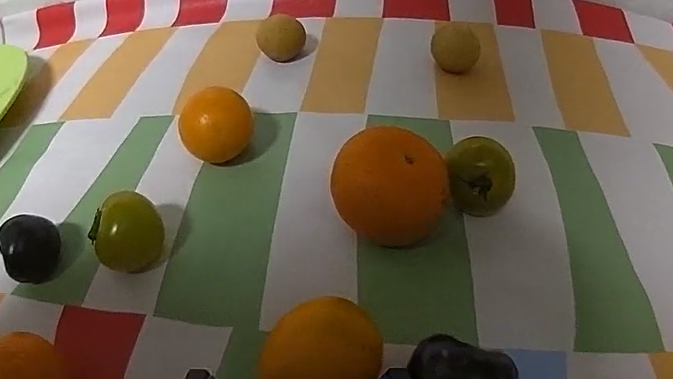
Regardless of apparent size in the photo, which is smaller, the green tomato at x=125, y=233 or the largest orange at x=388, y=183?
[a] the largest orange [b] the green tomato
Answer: b
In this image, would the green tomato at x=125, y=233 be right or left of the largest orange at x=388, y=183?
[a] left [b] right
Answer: a
